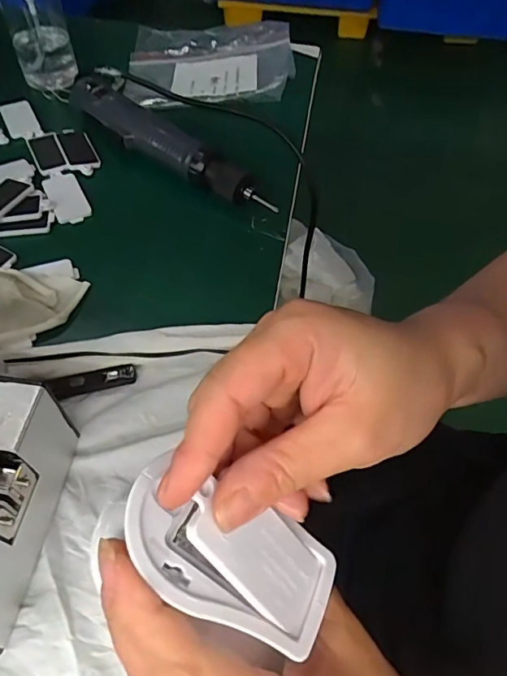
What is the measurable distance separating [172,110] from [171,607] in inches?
20.26

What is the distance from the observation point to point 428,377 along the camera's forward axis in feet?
0.632

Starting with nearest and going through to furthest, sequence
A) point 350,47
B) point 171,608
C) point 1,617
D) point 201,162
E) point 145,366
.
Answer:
point 171,608, point 1,617, point 145,366, point 201,162, point 350,47

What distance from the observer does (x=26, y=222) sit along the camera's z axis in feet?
1.430

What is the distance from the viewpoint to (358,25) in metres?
2.019

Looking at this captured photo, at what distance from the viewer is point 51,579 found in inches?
11.10

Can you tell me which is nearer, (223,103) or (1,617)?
(1,617)

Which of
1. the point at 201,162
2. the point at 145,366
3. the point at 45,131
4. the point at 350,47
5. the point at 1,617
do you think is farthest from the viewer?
the point at 350,47

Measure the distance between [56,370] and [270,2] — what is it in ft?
7.480

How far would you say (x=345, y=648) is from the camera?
7.74 inches

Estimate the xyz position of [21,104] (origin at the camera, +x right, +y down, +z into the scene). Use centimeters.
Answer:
(-25.6, -25.8, 53.5)

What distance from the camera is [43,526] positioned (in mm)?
297

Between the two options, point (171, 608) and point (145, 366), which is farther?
point (145, 366)

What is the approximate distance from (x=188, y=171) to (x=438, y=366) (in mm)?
342

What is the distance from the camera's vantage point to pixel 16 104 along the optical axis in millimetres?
534

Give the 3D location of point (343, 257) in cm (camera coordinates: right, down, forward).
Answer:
(16.6, -14.8, 89.6)

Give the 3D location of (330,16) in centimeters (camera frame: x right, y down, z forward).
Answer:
(33.0, -138.2, 208.1)

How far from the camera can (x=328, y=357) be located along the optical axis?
178mm

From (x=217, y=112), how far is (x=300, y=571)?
47.8cm

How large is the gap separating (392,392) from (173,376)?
8.26 inches

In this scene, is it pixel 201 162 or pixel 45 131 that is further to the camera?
pixel 45 131

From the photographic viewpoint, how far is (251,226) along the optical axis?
1.485 ft

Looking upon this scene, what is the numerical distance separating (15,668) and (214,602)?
0.535ft
